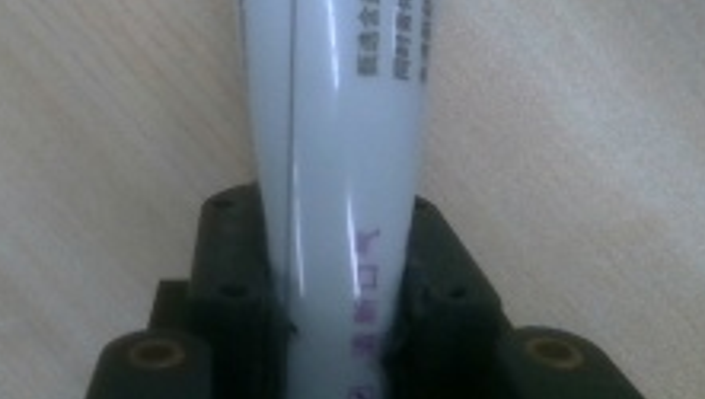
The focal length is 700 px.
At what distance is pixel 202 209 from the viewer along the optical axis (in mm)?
111

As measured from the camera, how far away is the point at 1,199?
110 millimetres

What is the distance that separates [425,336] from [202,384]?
0.081 feet

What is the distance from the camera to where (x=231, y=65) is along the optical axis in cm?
11.1

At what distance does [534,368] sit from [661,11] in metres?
0.07

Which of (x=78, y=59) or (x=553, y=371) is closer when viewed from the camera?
(x=553, y=371)

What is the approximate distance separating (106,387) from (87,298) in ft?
0.19

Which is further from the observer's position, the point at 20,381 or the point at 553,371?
the point at 20,381

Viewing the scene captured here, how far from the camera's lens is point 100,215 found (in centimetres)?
11.2

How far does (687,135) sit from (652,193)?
0.01m

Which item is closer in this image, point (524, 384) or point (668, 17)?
point (524, 384)

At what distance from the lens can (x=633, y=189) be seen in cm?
11.8

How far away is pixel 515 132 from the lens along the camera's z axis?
0.12 m

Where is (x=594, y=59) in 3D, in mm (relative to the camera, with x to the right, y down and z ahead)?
(37, -22, 115)

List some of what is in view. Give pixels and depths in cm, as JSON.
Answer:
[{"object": "white tube", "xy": [339, 113], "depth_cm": 7.7}]

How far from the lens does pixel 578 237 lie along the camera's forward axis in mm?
118

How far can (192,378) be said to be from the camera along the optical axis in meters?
0.06

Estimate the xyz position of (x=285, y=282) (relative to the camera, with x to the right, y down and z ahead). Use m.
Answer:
(-0.008, 0.010, 0.080)
